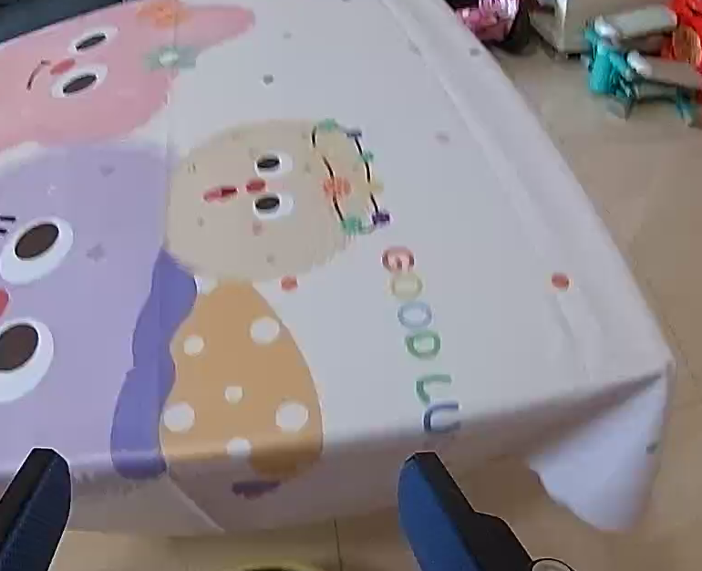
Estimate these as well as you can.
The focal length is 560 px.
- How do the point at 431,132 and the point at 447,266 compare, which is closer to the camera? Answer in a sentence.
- The point at 447,266 is nearer the lens.
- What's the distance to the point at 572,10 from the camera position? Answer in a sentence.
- The camera is 65.1 inches from the point at 572,10.
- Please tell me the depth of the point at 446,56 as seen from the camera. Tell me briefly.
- 20.8 inches from the camera.
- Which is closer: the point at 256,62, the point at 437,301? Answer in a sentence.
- The point at 437,301 is nearer.
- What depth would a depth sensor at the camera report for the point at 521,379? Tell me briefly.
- Close to 12.3 inches.
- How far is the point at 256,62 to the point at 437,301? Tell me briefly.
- approx 13.2 inches
